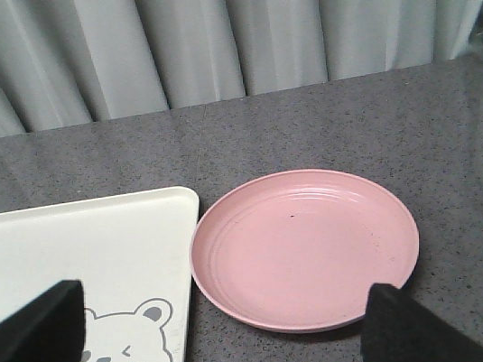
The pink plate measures 19 centimeters across.
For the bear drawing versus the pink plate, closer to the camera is the bear drawing.
